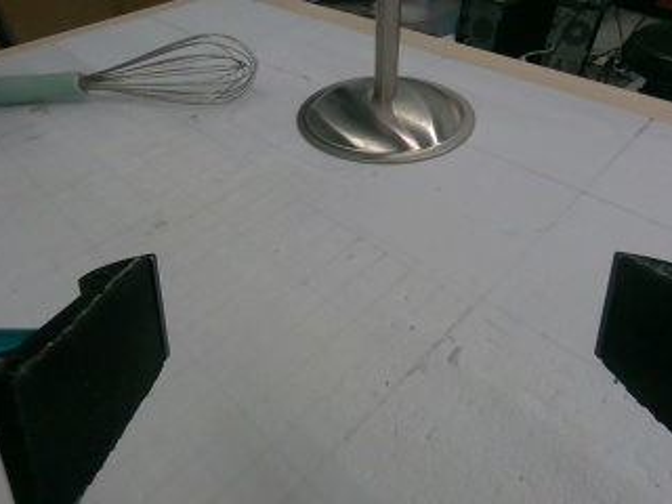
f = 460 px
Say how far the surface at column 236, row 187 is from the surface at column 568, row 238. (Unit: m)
0.217
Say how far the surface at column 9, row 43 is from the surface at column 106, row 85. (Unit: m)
1.636
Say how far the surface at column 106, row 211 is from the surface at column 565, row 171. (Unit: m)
0.319
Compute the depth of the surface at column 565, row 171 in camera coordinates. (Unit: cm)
31.8
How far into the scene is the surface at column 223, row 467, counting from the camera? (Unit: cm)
18.5
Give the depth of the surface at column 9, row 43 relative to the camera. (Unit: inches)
64.1
